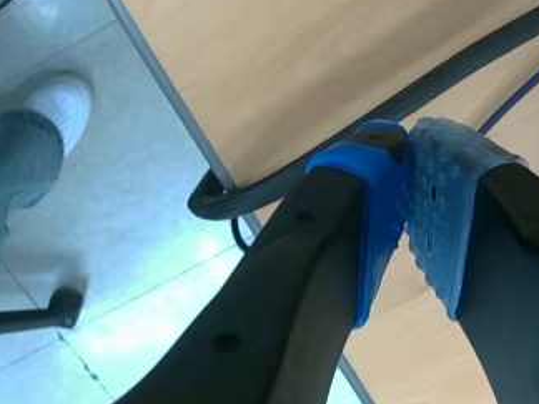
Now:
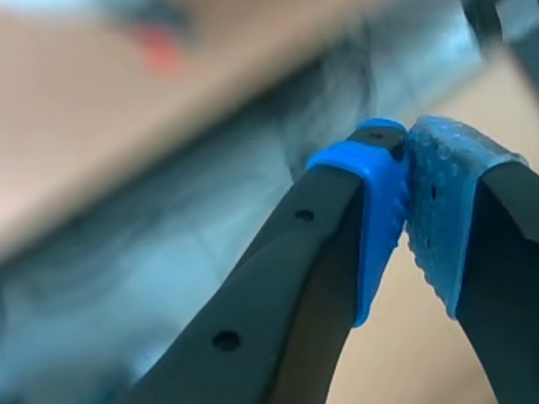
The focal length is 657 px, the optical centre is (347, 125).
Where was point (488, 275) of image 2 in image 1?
on the gripper
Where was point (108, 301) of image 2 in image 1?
[2, 26]
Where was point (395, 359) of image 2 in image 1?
[292, 34]
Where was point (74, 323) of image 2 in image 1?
out of view
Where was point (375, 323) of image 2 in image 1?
out of view
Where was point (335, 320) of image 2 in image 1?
on the gripper
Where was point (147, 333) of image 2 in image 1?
[47, 63]
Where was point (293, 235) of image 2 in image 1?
on the gripper
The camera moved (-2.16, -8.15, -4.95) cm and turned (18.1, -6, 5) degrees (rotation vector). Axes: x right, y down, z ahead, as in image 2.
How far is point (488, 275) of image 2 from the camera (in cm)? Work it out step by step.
Same point in image 1: it moves with the camera, so can't triangulate
Depth by eye ≈ 10.0 cm
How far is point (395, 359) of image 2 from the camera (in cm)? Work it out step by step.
Same point in image 1: (292, 34)
Lens distortion: small
With the camera's turn undone = (292, 34) rotated by (-18.1, 6, -5) degrees = (363, 245)
Disparity in y = 245 - 359 = -114 px
Pixels from centre = 245 - 125 = 120 px
Depth = (focal length * move down - pixels from centre * move ahead) / disparity = (657 * (-8.15) - 120 * (-4.95)) / (-114) = (-5354.55 - (-594)) / (-114) = -4760.55 / (-114) = 41.8 cm
